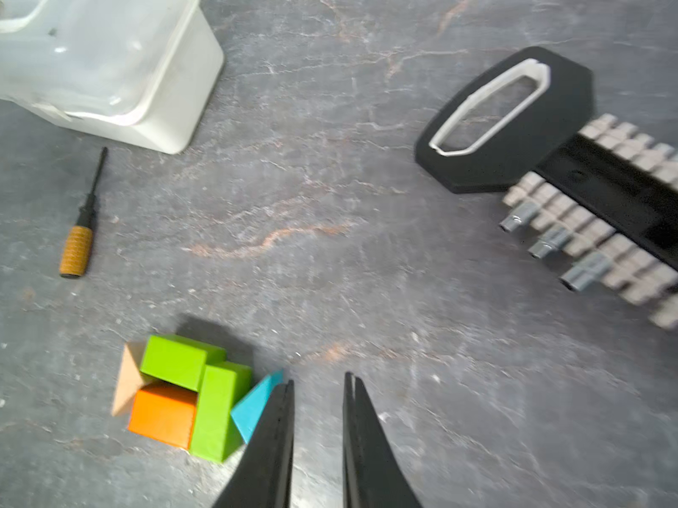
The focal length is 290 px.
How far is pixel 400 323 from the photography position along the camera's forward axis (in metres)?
0.237

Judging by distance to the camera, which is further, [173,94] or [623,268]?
[173,94]

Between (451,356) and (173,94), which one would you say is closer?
(451,356)

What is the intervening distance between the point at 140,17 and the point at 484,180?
311 mm

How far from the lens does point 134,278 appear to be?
0.288 metres

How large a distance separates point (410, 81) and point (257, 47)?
0.191 meters

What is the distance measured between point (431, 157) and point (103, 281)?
1.180ft

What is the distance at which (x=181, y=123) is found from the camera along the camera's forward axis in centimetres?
28.6

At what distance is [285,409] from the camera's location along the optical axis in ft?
0.270

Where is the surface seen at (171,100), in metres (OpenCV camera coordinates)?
(-0.168, -0.143, 0.265)

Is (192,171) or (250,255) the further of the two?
(192,171)

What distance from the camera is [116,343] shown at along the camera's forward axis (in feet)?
0.899

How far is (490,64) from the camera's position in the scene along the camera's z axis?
0.278 m

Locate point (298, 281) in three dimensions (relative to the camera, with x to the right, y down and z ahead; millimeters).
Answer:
(-38, 23, 259)

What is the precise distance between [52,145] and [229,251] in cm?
34.1

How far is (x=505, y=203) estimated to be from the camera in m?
0.246

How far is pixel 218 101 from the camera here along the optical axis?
1.065 ft

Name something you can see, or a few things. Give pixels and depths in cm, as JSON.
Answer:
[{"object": "black key-shaped bit holder", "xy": [569, 175], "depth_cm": 22.5}, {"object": "blocks", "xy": [189, 396], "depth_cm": 23.0}]
